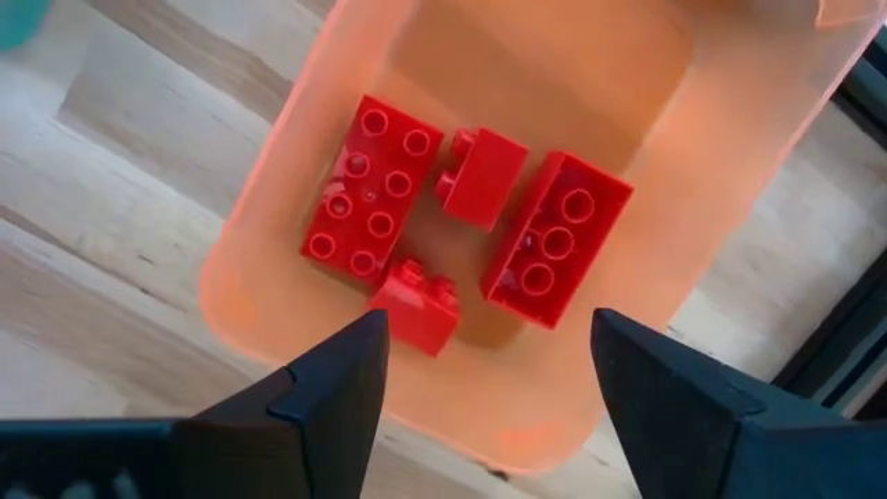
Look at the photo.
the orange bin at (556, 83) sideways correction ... Right: 3.1 cm
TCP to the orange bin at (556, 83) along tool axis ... 9.9 cm
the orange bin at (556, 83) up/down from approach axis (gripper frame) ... Up: 5.5 cm
